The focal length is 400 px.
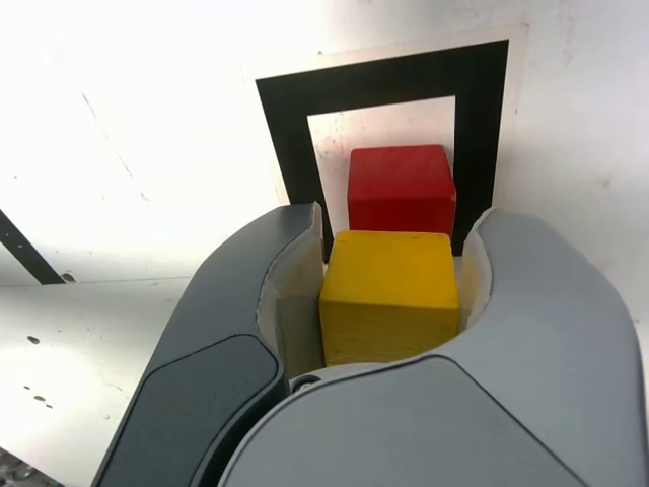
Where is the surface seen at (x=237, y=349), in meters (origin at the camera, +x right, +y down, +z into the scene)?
(-0.015, 0.019, 0.073)

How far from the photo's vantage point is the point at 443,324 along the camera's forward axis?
0.107 meters

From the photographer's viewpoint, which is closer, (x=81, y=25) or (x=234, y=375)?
(x=234, y=375)

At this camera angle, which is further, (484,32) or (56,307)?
(56,307)

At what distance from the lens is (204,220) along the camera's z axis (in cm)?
21.5

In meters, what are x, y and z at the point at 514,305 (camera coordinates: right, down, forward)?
(0.034, 0.011, 0.070)

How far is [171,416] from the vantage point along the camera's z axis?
0.208 feet

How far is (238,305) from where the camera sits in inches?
3.21

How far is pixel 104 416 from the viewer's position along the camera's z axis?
406 millimetres

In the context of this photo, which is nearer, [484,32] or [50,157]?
[484,32]

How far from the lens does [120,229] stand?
0.226 metres

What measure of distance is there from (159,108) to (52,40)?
0.046 metres

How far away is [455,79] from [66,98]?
16.8 centimetres

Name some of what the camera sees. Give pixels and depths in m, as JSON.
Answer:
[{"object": "red cube", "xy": [401, 189], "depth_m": 0.150}]

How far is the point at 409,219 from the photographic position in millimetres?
151

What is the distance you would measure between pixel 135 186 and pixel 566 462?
0.209 meters

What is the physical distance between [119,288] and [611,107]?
0.284 metres

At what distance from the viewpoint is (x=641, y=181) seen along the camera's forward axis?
0.568 ft
